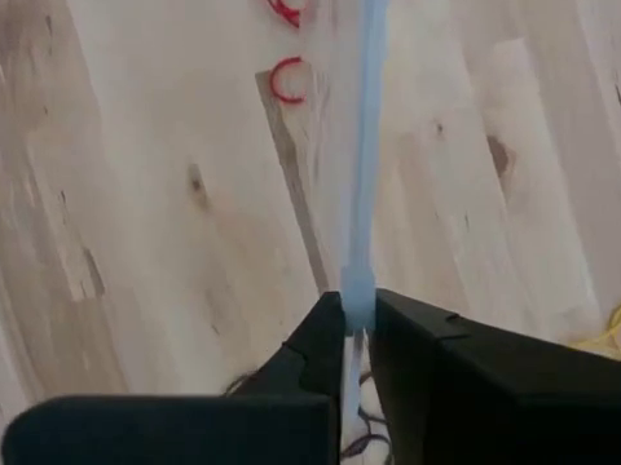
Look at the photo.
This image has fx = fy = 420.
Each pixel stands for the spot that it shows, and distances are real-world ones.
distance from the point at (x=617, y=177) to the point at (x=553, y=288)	0.088 m
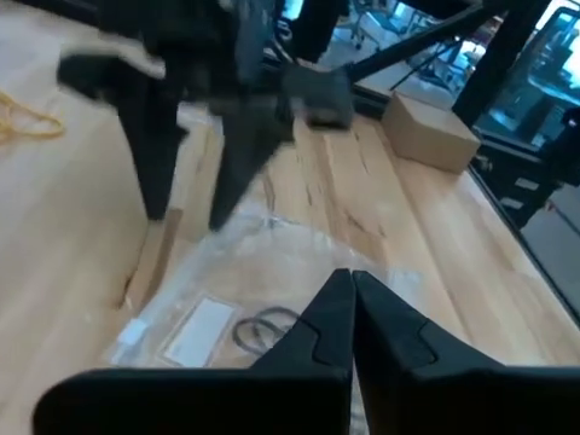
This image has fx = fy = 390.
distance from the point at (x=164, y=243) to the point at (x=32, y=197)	0.088 m
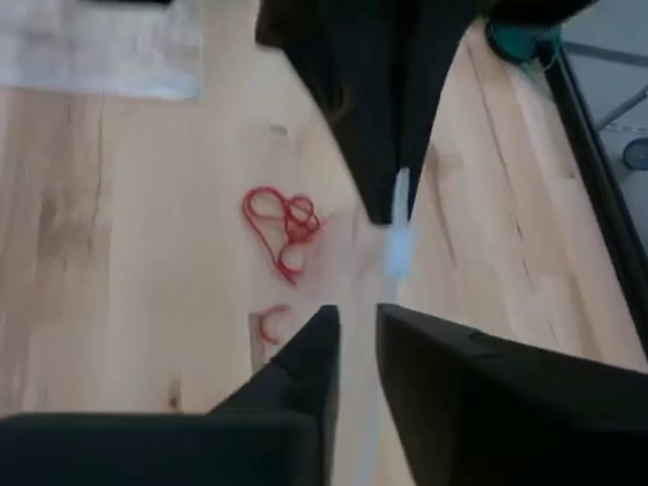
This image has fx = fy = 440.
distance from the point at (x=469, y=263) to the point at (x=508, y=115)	0.187 m
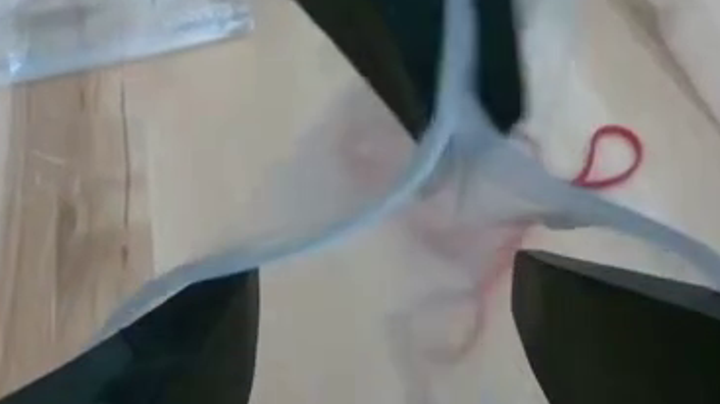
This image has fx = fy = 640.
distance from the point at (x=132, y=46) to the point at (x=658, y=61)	0.278 m
